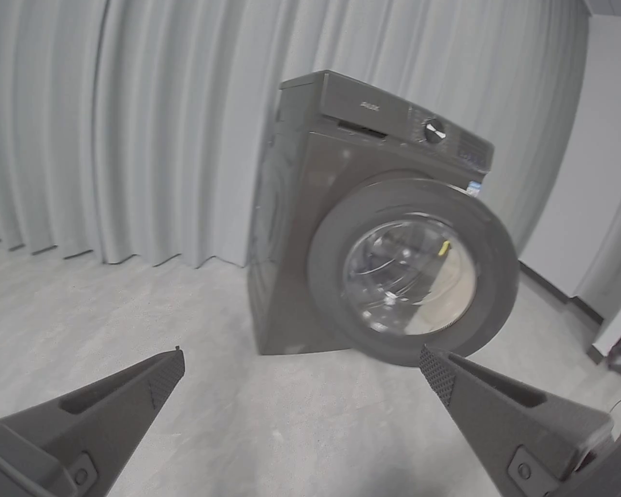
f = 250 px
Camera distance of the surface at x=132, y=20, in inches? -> around 20.1 in
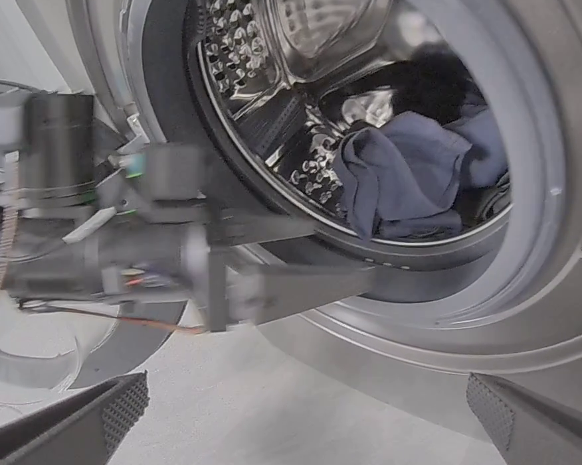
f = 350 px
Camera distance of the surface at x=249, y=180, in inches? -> around 15.0 in
